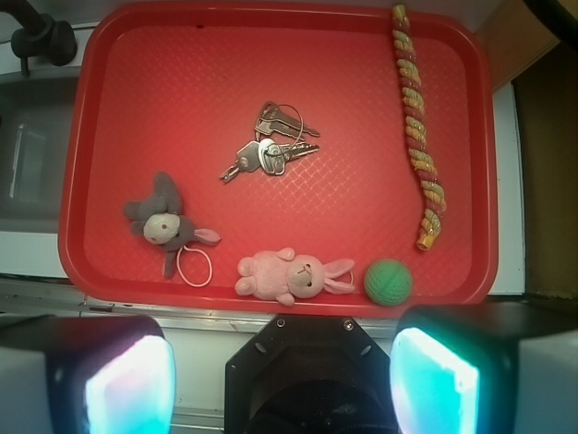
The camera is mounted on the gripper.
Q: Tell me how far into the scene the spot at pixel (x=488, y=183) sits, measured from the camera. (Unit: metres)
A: The spot at pixel (x=488, y=183) sits about 0.30 m away.
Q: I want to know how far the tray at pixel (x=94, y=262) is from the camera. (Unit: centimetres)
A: About 29 cm.
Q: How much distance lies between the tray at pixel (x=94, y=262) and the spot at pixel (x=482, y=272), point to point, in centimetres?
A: The distance is about 38 cm.
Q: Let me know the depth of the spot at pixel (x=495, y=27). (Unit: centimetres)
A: 29 cm, roughly.
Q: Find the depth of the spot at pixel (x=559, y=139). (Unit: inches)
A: 11 in, roughly.
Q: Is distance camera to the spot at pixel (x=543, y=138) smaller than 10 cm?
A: no
